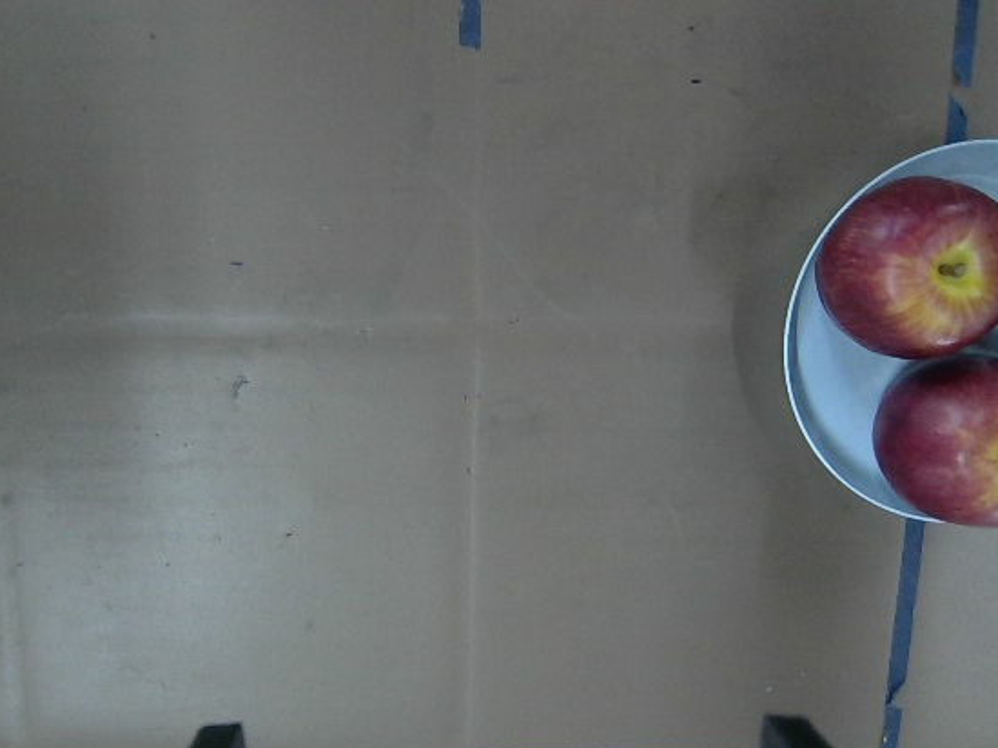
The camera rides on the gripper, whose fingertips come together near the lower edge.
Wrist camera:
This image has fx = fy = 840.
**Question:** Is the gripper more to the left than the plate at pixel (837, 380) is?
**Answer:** yep

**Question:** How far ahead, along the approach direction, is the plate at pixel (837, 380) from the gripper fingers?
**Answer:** About 10.1 in along the axis.

